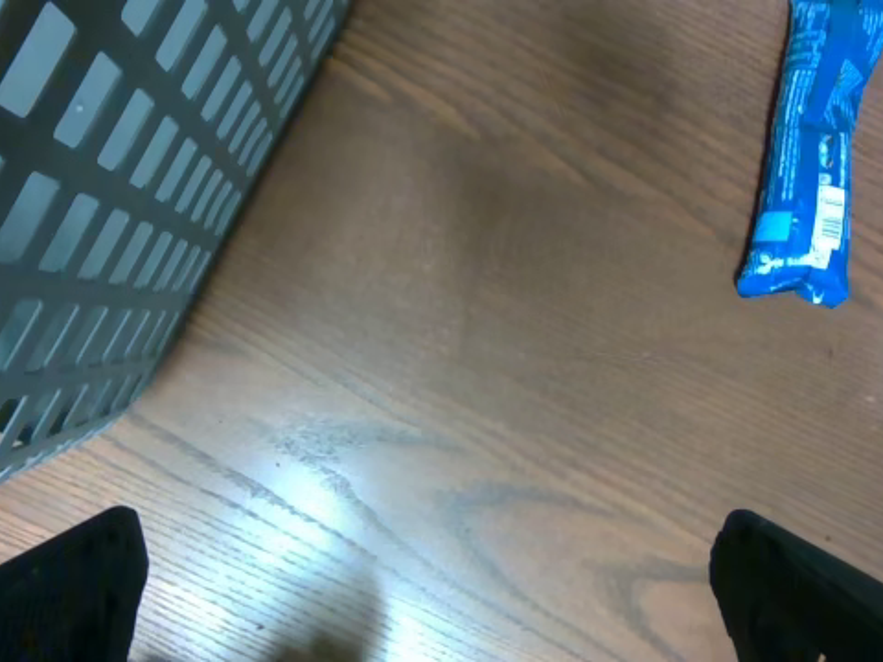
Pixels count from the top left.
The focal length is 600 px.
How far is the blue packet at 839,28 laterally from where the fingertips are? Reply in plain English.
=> Just about 0.249 m right.
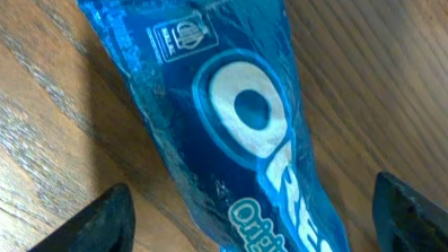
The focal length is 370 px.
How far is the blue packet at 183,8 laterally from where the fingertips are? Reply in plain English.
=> Just about 0.015 m left.
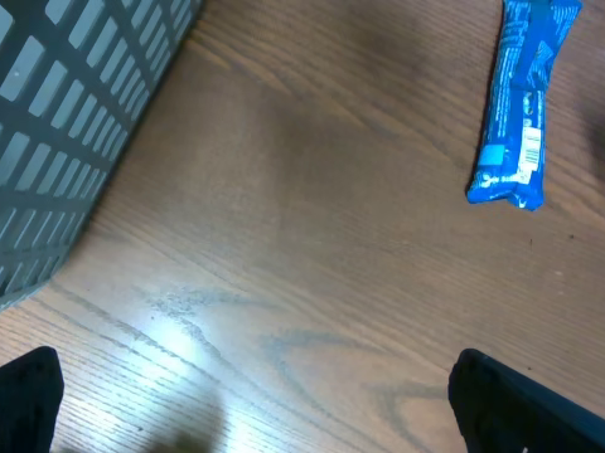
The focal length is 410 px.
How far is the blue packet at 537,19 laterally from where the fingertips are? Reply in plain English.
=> Just about 0.249 m right.
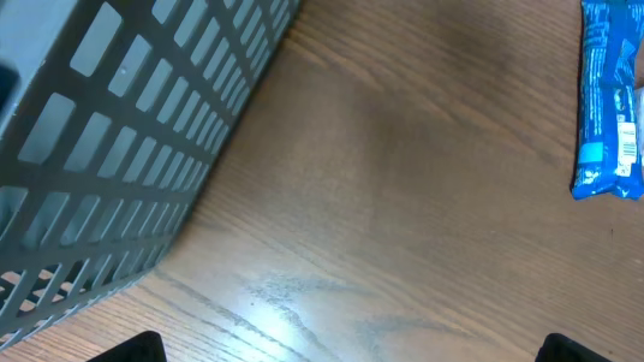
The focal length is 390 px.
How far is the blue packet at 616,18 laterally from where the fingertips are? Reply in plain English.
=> Just about 0.249 m right.
